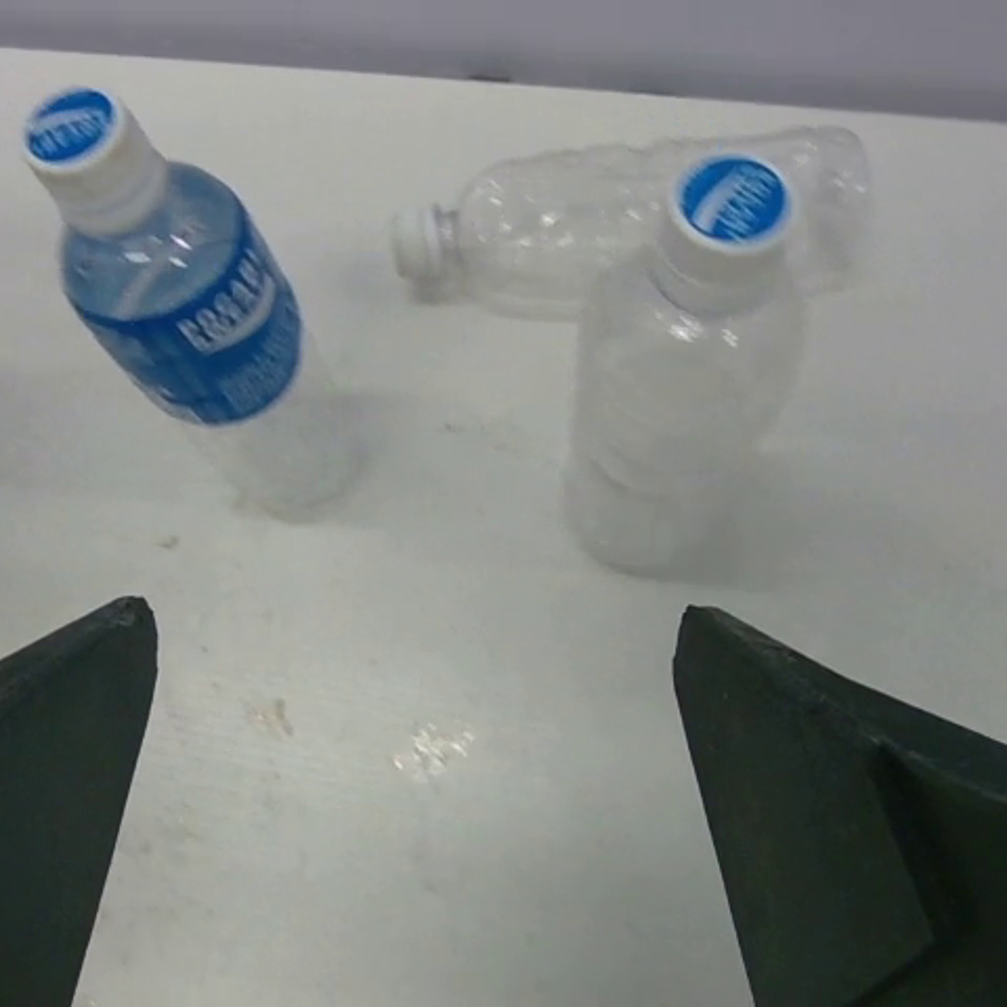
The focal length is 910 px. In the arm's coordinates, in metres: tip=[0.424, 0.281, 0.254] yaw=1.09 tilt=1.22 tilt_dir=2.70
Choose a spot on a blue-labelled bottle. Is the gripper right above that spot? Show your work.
Blue-labelled bottle: pixel (179, 294)
Going straight down, the gripper lands at: (477, 747)
Gap right in the picture: about -0.078 m
Gap up in the picture: about 0.113 m
Picture right, in the arm's axes = (cos(yaw), sin(yaw)) = (cos(1.09), sin(1.09)) = (0.462, 0.887)
Picture up, in the arm's axes = (-sin(yaw), cos(yaw)) = (-0.887, 0.462)
Move = gap right * picture right + gap up * picture up = -0.078 * (0.462, 0.887) + 0.113 * (-0.887, 0.462) = (-0.136, -0.017) m
New position = tip + move = (0.424, 0.281) + (-0.136, -0.017) = (0.288, 0.264) m
Distance to move = sqrt((-0.136)^2 + (-0.017)^2) = 0.137 m
Lined up (within 0.02 m)? 0.137 >= 0.02, so no
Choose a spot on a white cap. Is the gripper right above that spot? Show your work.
White cap: pixel (93, 158)
Going straight down, the gripper lands at: (477, 747)
Gap right in the picture: about -0.086 m
Gap up in the picture: about 0.126 m
Picture right, in the arm's axes = (cos(yaw), sin(yaw)) = (cos(1.09), sin(1.09)) = (0.462, 0.887)
Picture up, in the arm's axes = (-sin(yaw), cos(yaw)) = (-0.887, 0.462)
Move = gap right * picture right + gap up * picture up = -0.086 * (0.462, 0.887) + 0.126 * (-0.887, 0.462) = (-0.151, -0.018) m
New position = tip + move = (0.424, 0.281) + (-0.151, -0.018) = (0.273, 0.263) m
Distance to move = sqrt((-0.151)^2 + (-0.018)^2) = 0.152 m
Lined up (within 0.02 m)? 0.152 >= 0.02, so no
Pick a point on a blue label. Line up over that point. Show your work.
Blue label: pixel (735, 194)
Going straight down, the gripper lands at: (477, 747)
Gap right in the picture: about 0.070 m
Gap up in the picture: about 0.104 m
Picture right, in the arm's axes = (cos(yaw), sin(yaw)) = (cos(1.09), sin(1.09)) = (0.462, 0.887)
Picture up, in the arm's axes = (-sin(yaw), cos(yaw)) = (-0.887, 0.462)
Move = gap right * picture right + gap up * picture up = 0.070 * (0.462, 0.887) + 0.104 * (-0.887, 0.462) = (-0.060, 0.110) m
New position = tip + move = (0.424, 0.281) + (-0.060, 0.110) = (0.364, 0.391) m
Distance to move = sqrt((-0.060)^2 + 0.110^2) = 0.125 m
Lined up before moving (within 0.02 m)? 0.125 >= 0.02, so no
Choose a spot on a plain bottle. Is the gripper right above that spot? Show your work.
Plain bottle: pixel (693, 324)
Going straight down, the gripper lands at: (477, 747)
Gap right in the picture: about 0.066 m
Gap up in the picture: about 0.092 m
Picture right, in the arm's axes = (cos(yaw), sin(yaw)) = (cos(1.09), sin(1.09)) = (0.462, 0.887)
Picture up, in the arm's axes = (-sin(yaw), cos(yaw)) = (-0.887, 0.462)
Move = gap right * picture right + gap up * picture up = 0.066 * (0.462, 0.887) + 0.092 * (-0.887, 0.462) = (-0.051, 0.101) m
New position = tip + move = (0.424, 0.281) + (-0.051, 0.101) = (0.373, 0.382) m
Distance to move = sqrt((-0.051)^2 + 0.101^2) = 0.113 m
Lined up (within 0.02 m)? 0.113 >= 0.02, so no
